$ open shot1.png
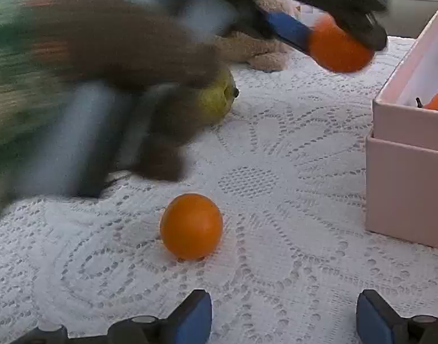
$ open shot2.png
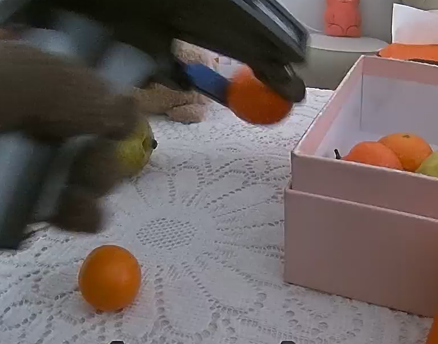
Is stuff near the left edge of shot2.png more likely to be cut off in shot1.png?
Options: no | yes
no
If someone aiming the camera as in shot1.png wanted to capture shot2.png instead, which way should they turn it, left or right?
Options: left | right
right
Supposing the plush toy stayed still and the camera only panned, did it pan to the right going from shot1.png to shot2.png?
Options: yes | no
yes
